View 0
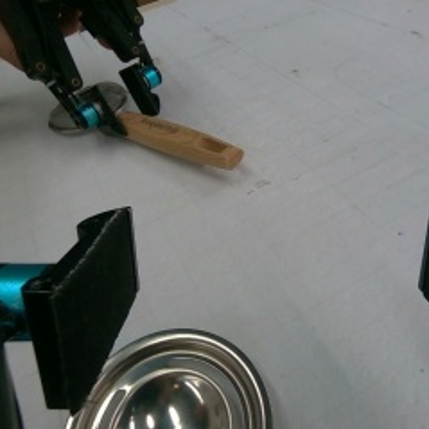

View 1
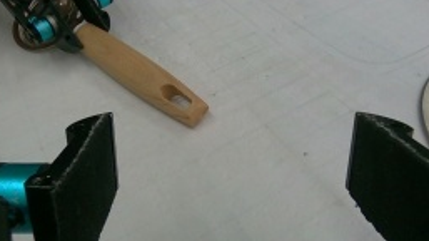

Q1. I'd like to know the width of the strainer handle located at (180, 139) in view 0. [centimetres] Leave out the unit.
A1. 2.2

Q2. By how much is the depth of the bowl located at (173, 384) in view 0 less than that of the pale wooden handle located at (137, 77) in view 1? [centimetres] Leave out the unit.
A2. 8.1

